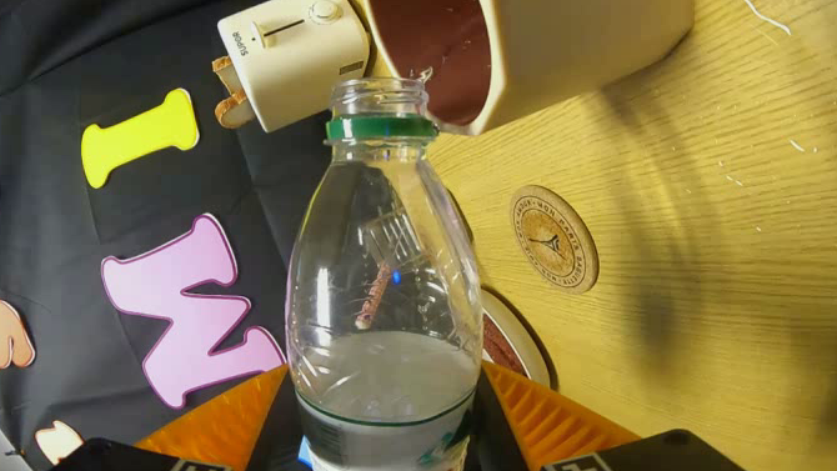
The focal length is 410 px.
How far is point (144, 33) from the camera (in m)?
0.788
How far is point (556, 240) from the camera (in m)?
0.316
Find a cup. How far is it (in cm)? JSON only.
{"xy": [544, 16], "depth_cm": 9.9}
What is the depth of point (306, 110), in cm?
53.4
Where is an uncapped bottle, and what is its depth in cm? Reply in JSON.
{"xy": [384, 322], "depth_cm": 10.3}
